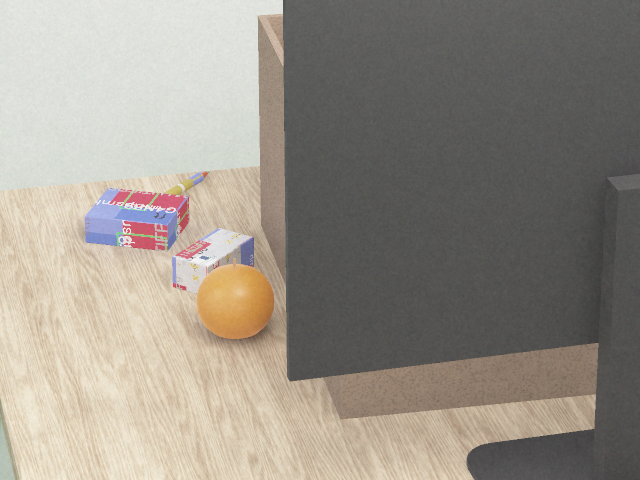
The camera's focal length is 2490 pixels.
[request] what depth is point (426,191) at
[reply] approximately 6.1 feet
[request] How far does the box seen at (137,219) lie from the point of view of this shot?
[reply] approximately 7.9 feet
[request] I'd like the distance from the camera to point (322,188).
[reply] approximately 6.0 feet
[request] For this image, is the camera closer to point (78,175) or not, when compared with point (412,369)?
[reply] no
